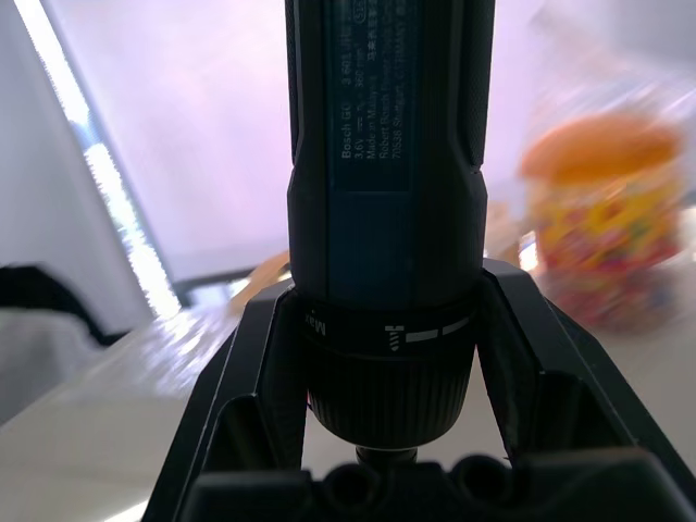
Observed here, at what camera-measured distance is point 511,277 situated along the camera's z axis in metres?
0.079

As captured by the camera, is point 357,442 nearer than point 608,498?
No

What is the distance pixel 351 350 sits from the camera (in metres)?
0.078

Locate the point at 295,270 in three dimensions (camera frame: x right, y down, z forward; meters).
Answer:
(-0.010, 0.002, 0.080)

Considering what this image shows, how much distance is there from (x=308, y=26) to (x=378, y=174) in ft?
0.081

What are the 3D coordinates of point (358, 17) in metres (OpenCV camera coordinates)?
(0.001, -0.035, 0.062)

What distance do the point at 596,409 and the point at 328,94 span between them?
0.061 meters

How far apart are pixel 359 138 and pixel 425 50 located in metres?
0.016

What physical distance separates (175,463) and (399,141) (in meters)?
0.057

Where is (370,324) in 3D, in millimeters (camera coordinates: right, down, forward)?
(4, 12, 75)

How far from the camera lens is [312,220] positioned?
72 millimetres

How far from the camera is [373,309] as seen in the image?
0.074 metres

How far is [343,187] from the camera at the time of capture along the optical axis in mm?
68

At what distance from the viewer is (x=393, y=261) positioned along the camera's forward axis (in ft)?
0.233

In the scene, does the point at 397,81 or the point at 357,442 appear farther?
the point at 357,442

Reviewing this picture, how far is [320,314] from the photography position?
7.9cm

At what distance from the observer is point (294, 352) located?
82 millimetres

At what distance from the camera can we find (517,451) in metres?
0.067

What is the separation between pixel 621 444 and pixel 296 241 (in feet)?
0.194

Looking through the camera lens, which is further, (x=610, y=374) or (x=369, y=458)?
(x=369, y=458)

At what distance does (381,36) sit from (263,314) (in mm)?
49
